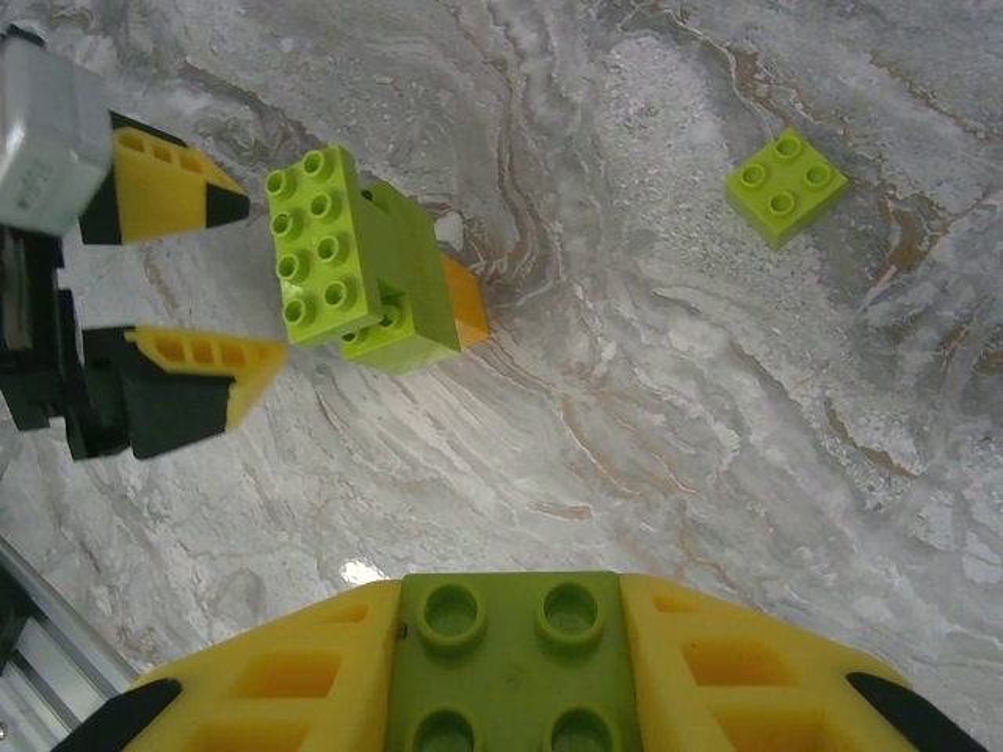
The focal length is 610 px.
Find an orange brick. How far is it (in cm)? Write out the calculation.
Location: (463, 306)
Opposite edges: (460, 263), (476, 342)
Size in the image = sqrt((476 - 460)^2 + (342 - 263)^2) = 81 px
Actual size ≈ 3.7 cm
Distance from the camera = focal length * actual size / size in the image = 610 * 3.7 / 81 = 27.9 cm
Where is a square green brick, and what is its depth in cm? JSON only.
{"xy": [511, 666], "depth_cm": 7.4}
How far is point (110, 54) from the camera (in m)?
0.44
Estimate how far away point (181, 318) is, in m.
0.37
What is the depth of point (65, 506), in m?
0.38
